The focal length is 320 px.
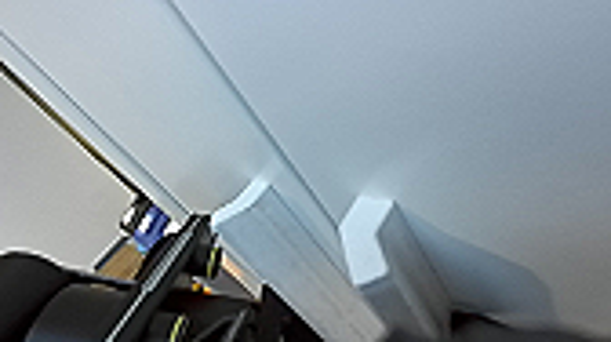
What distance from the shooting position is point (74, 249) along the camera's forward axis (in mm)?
1708

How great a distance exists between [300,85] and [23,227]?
2.029m

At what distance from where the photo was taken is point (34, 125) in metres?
1.593

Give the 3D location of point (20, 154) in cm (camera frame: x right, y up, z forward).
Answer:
(-137.1, 9.5, 156.1)

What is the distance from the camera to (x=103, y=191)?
1.782 meters

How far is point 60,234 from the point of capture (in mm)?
1664

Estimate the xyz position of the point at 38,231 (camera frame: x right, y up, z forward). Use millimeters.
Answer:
(-1316, -291, 1604)

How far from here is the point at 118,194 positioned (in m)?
1.829

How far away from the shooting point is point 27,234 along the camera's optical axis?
157.5cm

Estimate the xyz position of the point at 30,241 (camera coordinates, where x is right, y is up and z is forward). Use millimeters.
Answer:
(-1336, -342, 1583)

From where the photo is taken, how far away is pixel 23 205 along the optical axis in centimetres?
156.7

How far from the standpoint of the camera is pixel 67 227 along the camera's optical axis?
168.2cm

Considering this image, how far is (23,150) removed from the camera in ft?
5.145
